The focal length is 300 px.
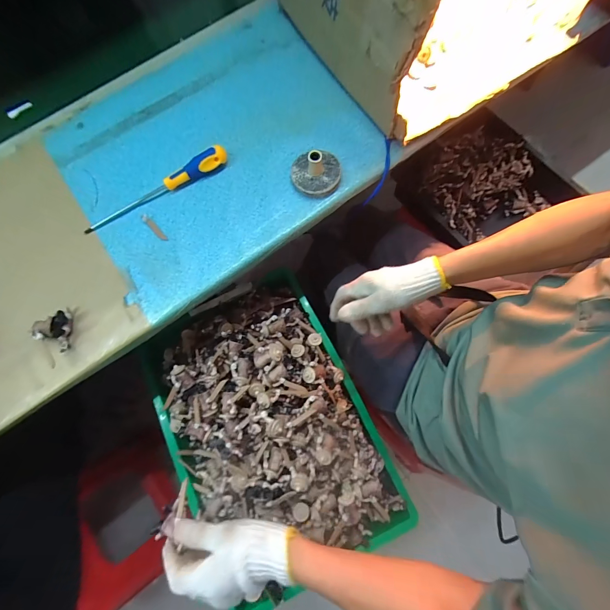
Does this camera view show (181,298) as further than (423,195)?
No

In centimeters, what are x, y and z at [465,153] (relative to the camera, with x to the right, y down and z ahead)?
(38.2, -36.0, 72.2)

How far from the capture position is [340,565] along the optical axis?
0.348 metres

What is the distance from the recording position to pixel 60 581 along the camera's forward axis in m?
0.594

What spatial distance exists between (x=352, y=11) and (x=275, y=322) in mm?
482

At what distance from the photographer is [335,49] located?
514 millimetres

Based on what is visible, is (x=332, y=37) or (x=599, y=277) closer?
(x=599, y=277)

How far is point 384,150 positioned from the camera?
496mm

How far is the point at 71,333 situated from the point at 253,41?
23.15 inches

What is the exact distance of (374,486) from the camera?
52.5cm

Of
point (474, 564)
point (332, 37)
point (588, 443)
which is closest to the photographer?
point (588, 443)

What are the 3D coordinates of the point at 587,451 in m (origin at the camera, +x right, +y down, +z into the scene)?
(0.190, 0.098, 0.204)

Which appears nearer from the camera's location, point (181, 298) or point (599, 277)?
point (599, 277)

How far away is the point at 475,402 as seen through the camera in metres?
0.343

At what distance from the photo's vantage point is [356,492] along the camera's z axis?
1.704 feet

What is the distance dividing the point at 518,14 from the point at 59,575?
1403 millimetres

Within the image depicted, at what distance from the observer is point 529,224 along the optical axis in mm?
395

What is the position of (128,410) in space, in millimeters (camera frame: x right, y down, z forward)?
(-613, 365, 1054)

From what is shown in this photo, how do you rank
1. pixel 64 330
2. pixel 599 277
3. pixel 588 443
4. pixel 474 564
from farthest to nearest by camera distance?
pixel 474 564 > pixel 64 330 > pixel 599 277 > pixel 588 443

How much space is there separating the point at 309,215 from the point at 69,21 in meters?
0.691

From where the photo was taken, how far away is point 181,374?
1.835 feet

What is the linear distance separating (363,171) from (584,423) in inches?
16.78

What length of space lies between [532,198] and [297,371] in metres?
0.739
